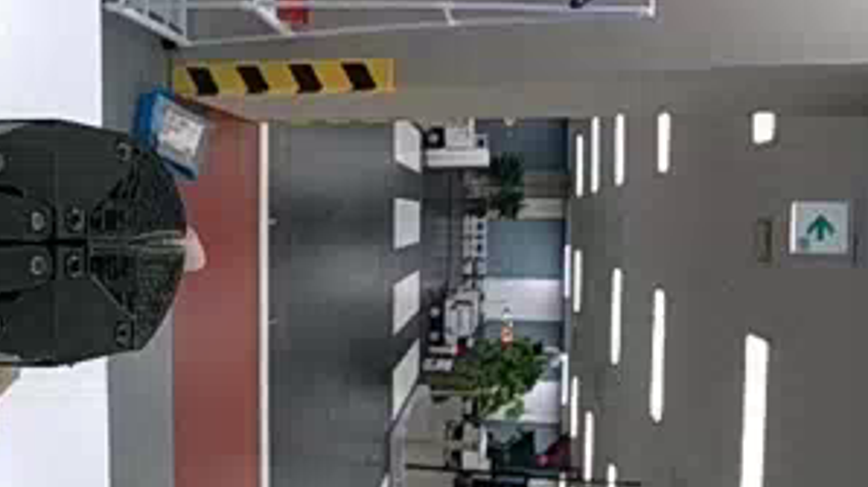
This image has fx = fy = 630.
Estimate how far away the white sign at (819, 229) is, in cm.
268.4
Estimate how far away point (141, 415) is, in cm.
210.0
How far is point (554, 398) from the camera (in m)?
12.553
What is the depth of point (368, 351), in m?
5.553
